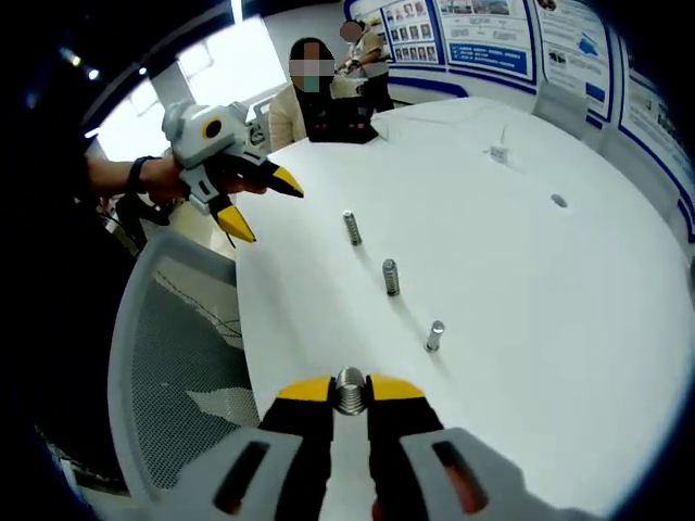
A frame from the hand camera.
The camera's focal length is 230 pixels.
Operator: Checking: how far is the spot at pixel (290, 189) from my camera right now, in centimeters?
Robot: 25.8 cm
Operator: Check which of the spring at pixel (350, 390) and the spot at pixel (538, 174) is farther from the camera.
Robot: The spot at pixel (538, 174)
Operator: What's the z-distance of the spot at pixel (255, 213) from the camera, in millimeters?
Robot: 463 mm
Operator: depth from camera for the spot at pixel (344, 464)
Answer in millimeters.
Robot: 166 mm
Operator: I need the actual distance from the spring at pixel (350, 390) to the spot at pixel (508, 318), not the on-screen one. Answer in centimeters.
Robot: 21.5 cm
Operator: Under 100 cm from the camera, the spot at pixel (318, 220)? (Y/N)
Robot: Y
